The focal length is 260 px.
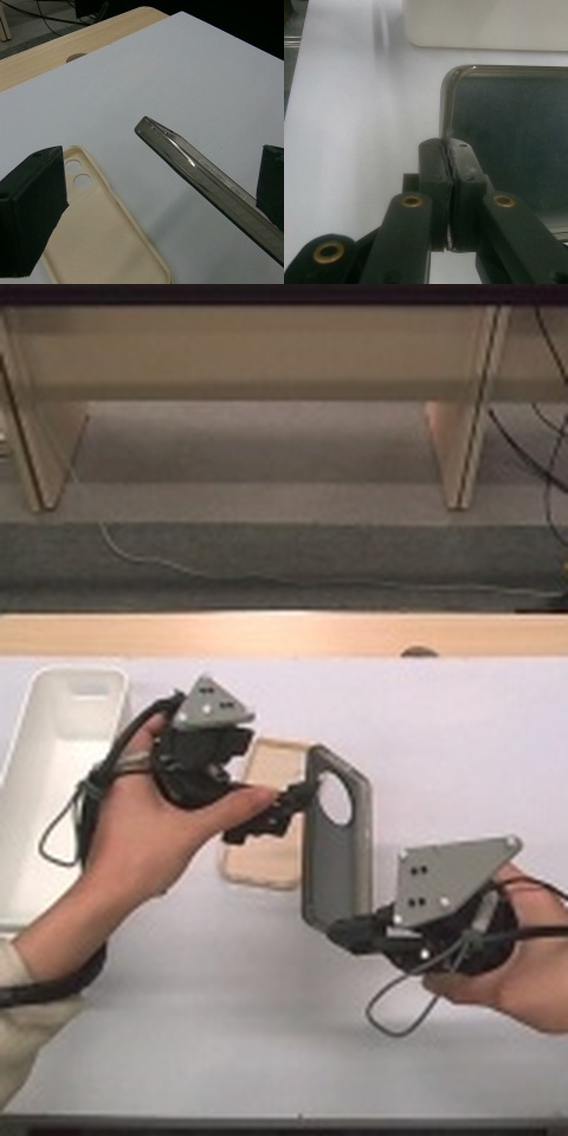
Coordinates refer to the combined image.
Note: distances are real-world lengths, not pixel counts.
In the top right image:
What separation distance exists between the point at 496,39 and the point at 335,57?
0.613 ft

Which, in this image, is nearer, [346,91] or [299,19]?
[346,91]

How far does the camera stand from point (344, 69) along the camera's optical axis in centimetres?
27.1

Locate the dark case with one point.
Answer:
(553,142)

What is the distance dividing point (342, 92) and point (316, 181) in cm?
9.6

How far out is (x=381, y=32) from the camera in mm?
314

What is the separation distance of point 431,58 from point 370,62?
70 millimetres

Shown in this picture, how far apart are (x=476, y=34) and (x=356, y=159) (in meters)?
0.198

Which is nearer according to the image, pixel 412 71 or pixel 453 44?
pixel 412 71

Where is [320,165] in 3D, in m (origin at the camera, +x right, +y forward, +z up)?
(-0.087, 0.208, -0.019)

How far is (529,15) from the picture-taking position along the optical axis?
28.5 centimetres

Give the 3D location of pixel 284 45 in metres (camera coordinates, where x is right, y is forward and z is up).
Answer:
(-0.645, 1.146, 0.440)

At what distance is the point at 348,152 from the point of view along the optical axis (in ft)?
0.715

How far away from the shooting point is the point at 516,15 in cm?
28.3

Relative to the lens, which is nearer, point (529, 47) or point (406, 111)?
point (406, 111)

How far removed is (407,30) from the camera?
0.955 feet

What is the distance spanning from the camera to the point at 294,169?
202 millimetres

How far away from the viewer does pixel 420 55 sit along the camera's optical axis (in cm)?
30.1
